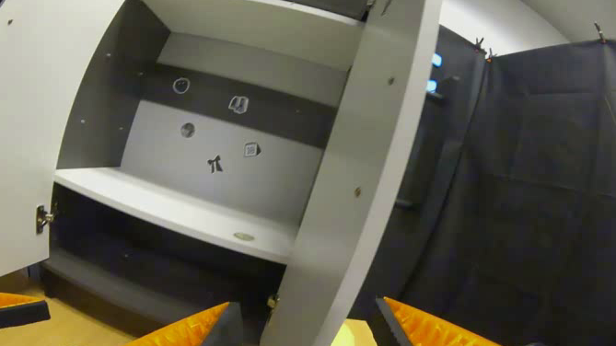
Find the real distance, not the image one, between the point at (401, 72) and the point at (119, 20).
approximately 0.546 metres
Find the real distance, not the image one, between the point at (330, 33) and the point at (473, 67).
approximately 0.955 metres
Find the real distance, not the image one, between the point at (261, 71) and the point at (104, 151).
approximately 0.425 metres
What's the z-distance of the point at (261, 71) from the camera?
approximately 0.652 metres
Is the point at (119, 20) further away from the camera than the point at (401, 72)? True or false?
true
